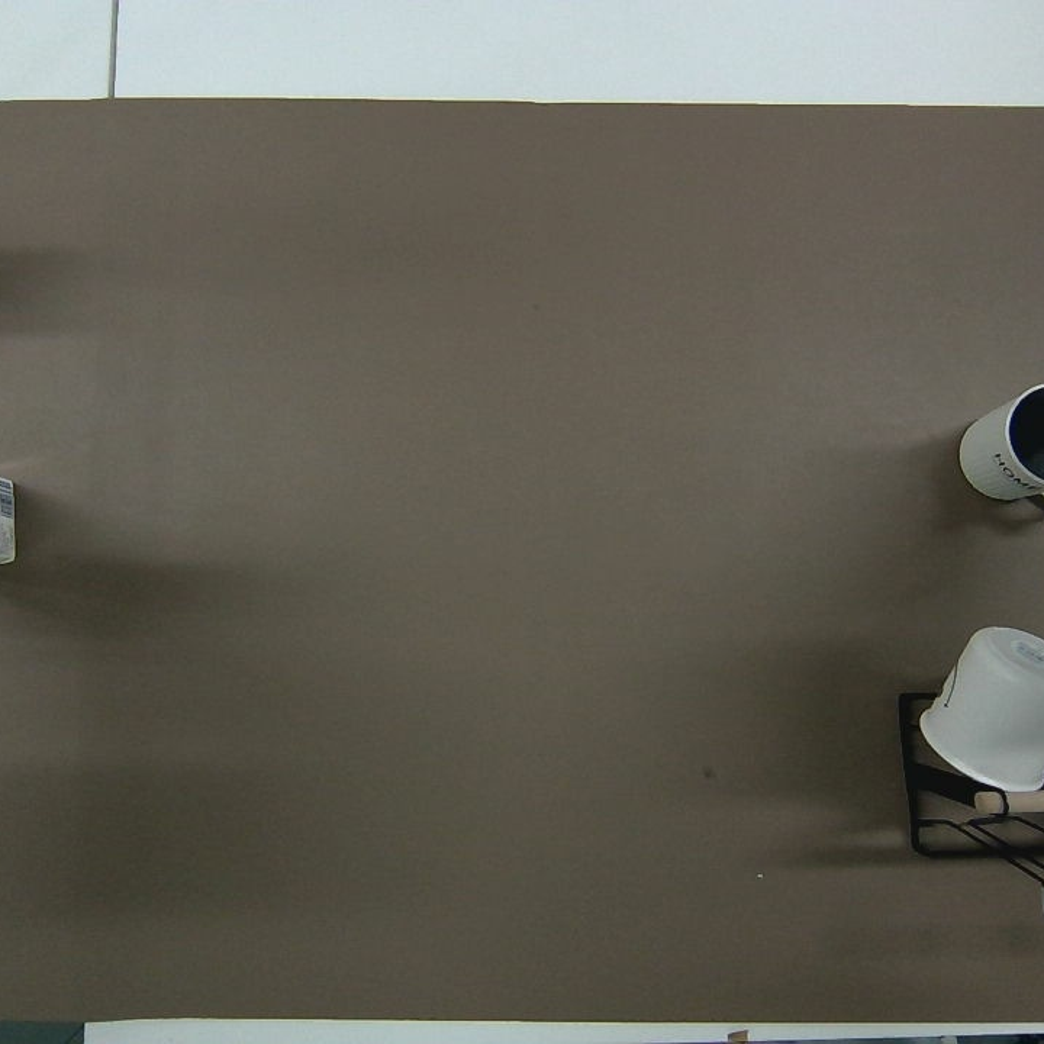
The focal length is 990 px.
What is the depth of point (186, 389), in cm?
87.2
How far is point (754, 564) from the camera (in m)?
0.852
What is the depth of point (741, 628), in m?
0.848
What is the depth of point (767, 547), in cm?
85.1
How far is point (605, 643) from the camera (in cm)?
84.7
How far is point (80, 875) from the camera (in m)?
0.814
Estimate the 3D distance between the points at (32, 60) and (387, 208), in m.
0.358
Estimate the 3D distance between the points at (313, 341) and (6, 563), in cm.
32.2
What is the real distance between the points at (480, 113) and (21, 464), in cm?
50.8
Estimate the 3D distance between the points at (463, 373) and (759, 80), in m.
0.383
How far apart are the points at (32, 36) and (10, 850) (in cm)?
72.3
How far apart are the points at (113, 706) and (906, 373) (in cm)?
74.2
